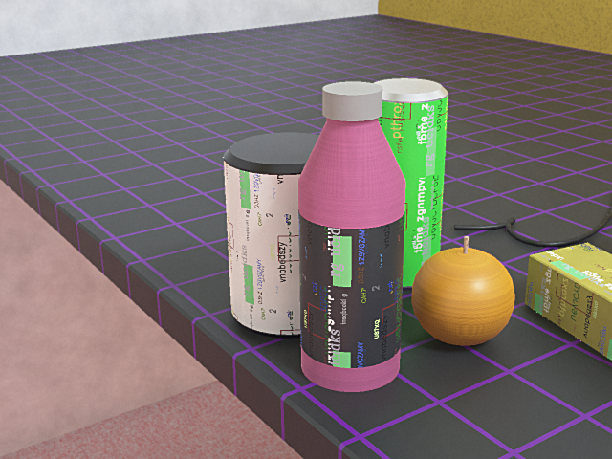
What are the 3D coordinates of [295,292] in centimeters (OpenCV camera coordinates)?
(-0.6, 3.7, 49.1)

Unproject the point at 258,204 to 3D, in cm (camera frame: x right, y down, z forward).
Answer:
(-2.7, -1.4, 47.4)

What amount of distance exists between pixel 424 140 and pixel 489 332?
5.02 inches

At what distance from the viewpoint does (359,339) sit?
1.444ft

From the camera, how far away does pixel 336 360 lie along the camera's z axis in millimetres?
446

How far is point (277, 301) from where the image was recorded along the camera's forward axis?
0.49 m

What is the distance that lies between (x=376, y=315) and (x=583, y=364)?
13.0 cm

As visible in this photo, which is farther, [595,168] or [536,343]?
[595,168]

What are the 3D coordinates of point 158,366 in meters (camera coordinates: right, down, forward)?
(-0.311, 0.289, 1.766)

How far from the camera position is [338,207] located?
0.41 m

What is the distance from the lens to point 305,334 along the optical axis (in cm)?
45.7

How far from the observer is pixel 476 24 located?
1575 millimetres

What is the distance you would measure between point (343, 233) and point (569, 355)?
0.541ft

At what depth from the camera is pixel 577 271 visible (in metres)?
0.51

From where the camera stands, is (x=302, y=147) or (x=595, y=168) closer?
(x=302, y=147)

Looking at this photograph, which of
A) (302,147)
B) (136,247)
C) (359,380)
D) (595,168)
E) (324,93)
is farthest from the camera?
(595,168)

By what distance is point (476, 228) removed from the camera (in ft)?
2.17

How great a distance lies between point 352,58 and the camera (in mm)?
1337

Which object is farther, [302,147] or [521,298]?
[521,298]

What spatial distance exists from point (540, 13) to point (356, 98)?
1.15 meters

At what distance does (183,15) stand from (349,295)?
48.44 inches

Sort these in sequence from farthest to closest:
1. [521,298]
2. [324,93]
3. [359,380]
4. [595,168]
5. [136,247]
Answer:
[595,168] > [136,247] > [521,298] > [359,380] > [324,93]

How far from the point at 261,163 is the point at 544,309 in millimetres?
203
